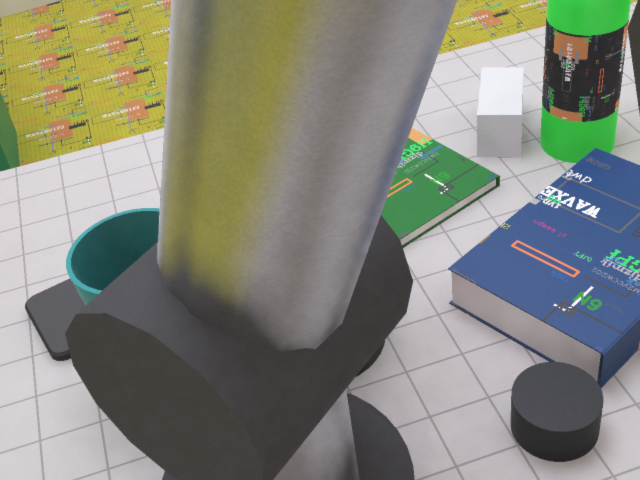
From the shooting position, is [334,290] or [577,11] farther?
[577,11]

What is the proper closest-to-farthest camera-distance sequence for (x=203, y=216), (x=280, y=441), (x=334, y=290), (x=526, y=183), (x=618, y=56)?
(x=203, y=216) → (x=334, y=290) → (x=280, y=441) → (x=618, y=56) → (x=526, y=183)

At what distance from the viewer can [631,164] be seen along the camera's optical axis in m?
0.667

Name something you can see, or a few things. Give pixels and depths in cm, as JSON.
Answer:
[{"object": "block", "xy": [500, 112], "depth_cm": 72.3}]

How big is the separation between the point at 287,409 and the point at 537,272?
285 millimetres

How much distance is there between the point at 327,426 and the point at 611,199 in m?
0.321

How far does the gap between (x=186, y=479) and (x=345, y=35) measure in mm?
249

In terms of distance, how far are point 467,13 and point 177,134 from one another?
2.756 m

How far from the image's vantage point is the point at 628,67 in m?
0.831

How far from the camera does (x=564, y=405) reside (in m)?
0.515

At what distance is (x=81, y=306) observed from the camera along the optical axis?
0.657 meters

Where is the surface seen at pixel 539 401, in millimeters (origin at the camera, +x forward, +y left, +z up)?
(519, -127, -93)

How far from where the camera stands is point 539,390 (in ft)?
1.723

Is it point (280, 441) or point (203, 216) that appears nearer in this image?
point (203, 216)

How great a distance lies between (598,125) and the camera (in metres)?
0.708

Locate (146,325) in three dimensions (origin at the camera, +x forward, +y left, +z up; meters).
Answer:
(0.342, 0.066, -0.032)

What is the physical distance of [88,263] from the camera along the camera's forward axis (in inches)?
21.86

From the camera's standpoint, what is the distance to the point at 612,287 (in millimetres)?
574
